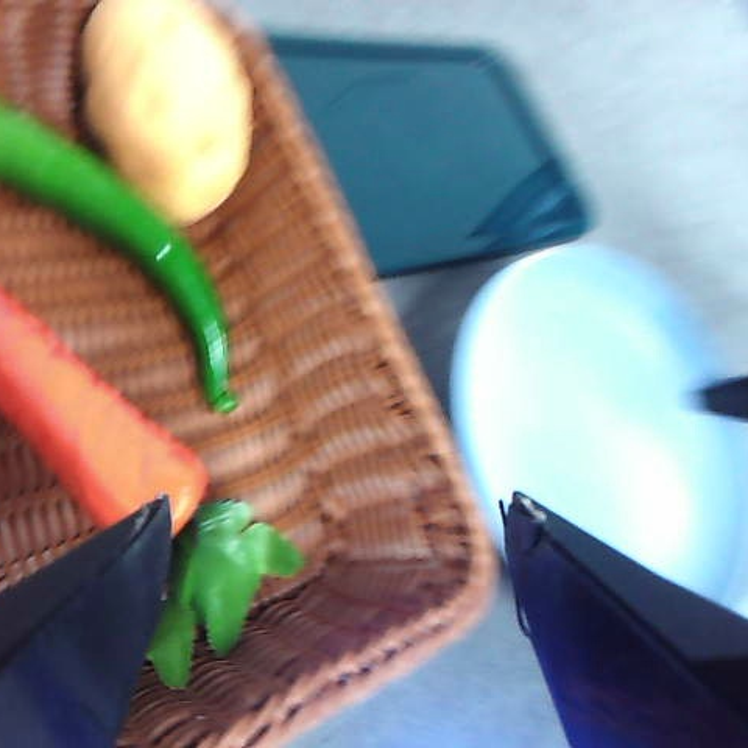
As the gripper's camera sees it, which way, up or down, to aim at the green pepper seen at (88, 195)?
up
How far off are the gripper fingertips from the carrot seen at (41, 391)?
about 14.6 cm
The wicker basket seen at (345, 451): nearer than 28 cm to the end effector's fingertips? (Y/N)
Y
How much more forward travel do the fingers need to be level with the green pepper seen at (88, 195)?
about 16.7 cm
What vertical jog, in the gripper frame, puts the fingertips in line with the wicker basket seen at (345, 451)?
down: 6.2 cm
